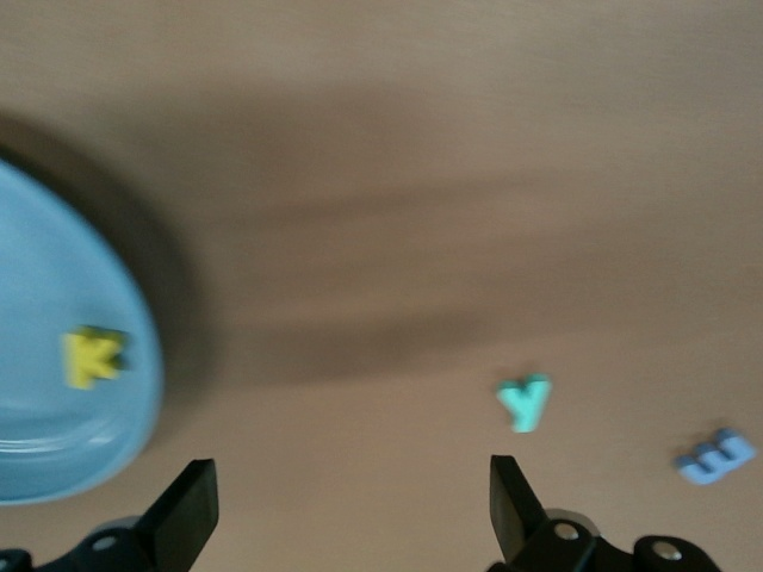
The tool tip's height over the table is 3.0 in.
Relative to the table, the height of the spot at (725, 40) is 0.0 in.
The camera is 7.7 in above the table.
